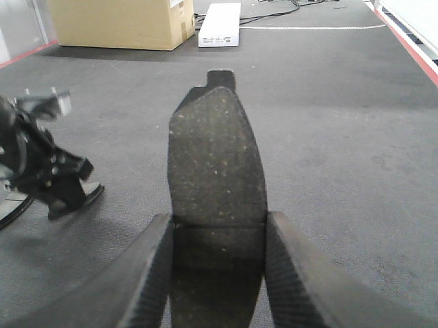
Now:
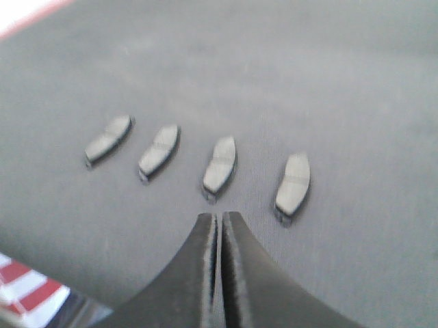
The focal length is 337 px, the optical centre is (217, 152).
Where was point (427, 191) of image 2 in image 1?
[319, 211]
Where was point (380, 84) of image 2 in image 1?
[274, 129]
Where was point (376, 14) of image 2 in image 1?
[267, 75]
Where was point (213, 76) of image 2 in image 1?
[125, 135]
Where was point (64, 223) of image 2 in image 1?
out of view
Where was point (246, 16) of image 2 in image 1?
[155, 82]
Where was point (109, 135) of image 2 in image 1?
[11, 200]
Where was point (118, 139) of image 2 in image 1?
[21, 202]
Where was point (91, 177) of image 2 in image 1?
out of view
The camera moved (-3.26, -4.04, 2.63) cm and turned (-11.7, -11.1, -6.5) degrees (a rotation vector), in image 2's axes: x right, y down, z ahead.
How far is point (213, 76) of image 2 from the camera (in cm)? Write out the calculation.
Same point in image 1: (125, 135)
Lens distortion: small
Corrected for the turn = (125, 135) rotated by (11.7, 11.1, 6.5) degrees = (197, 59)
Shift in y = 59 − 76 = -17 px
Pixels from centre = 59 − 152 = -93 px
Depth = (focal length × move down − pixels from centre × move ahead) / shift = (337 × (-4.04) − (-93) × 2.63) / (-17) = (-1361.48 − (-244.59)) / (-17) = -1116.89 / (-17) = 65.7 cm
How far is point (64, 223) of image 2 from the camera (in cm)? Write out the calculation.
Same point in image 1: out of view, so can't triangulate
Estimated depth ≈ 43.7 cm
